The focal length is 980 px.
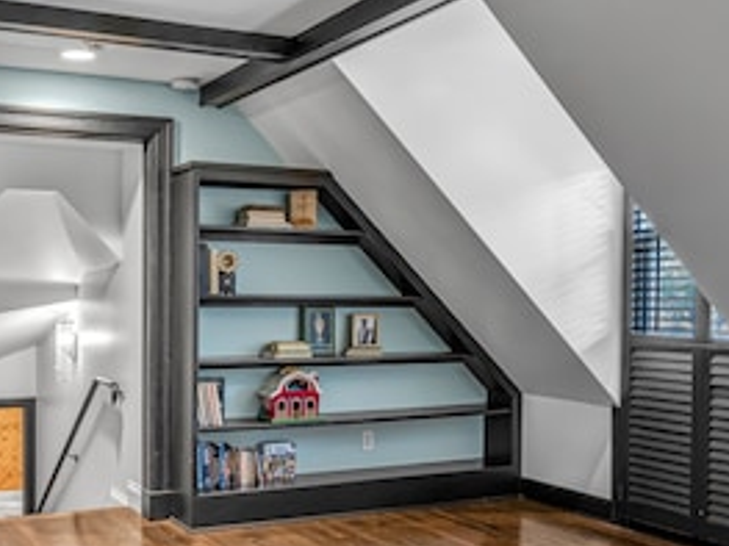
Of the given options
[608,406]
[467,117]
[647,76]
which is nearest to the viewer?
[647,76]

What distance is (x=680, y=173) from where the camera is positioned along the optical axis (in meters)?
3.77

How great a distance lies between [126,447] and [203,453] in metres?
0.90

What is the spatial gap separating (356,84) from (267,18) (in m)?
0.52

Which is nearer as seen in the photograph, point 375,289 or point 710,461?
point 710,461

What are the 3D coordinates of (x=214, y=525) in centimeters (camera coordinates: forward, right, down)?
(503, -79, 133)

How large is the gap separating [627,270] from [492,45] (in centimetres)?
161

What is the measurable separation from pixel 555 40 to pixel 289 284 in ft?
8.26

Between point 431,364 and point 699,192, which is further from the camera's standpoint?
point 431,364

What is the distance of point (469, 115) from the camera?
475 cm

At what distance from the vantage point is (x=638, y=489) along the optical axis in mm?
5360

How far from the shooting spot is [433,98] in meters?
4.64

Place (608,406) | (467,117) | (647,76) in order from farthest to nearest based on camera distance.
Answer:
1. (608,406)
2. (467,117)
3. (647,76)

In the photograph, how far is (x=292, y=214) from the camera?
549 cm

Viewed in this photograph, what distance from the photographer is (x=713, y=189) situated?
3751 mm

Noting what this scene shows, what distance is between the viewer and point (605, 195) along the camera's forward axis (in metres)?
5.48

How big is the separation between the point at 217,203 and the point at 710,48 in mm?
2877

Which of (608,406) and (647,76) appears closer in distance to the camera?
(647,76)

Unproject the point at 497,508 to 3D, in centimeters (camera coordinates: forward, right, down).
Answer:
(583, 74, 137)

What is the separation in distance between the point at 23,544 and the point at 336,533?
160cm

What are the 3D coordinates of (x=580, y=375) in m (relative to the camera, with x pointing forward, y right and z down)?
(5.53, 1.12, 0.56)

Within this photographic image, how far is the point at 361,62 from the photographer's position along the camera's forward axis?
4469mm

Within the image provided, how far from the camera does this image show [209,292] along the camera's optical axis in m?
5.21
